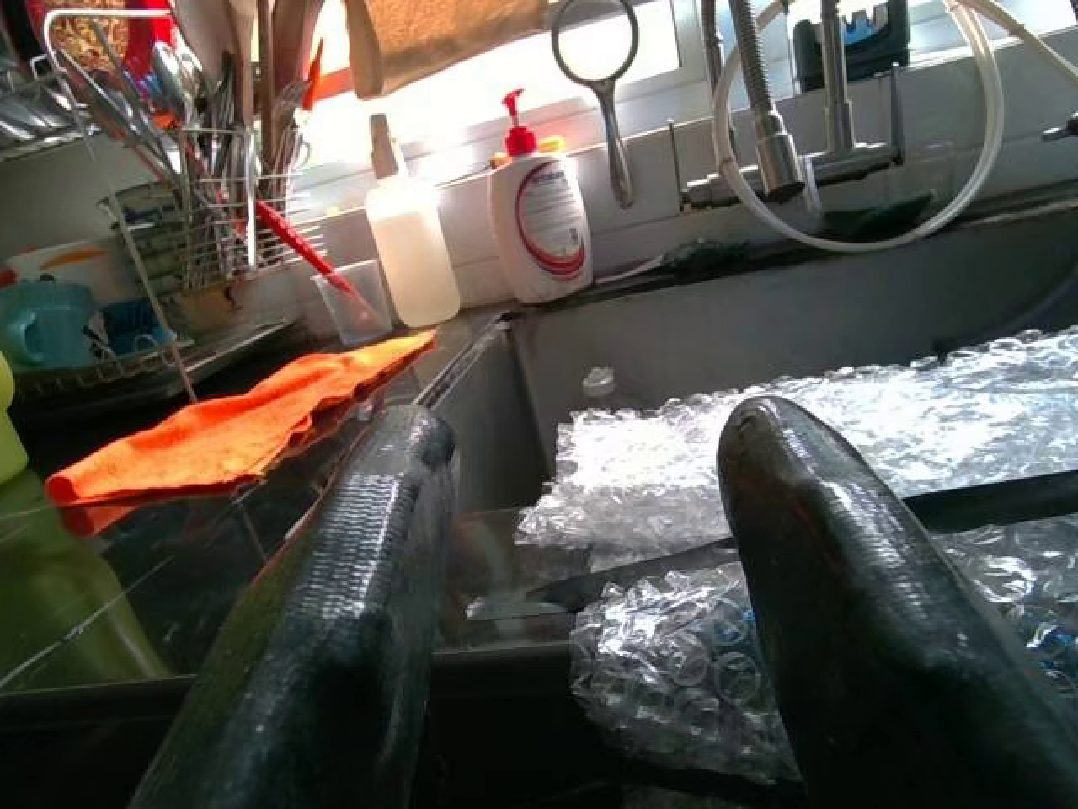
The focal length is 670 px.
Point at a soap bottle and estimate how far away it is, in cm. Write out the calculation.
Location: (401, 203)
Edges: (371, 227), (436, 211)
Size in the image = sqrt((436 - 371)^2 + (227 - 211)^2) = 67 px
True size: about 6.7 cm
Depth = focal length * true size / size in the image = 670 * 6.7 / 67 = 67.0 cm
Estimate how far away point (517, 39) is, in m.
0.633
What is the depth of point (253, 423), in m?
0.451
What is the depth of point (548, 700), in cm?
16.4
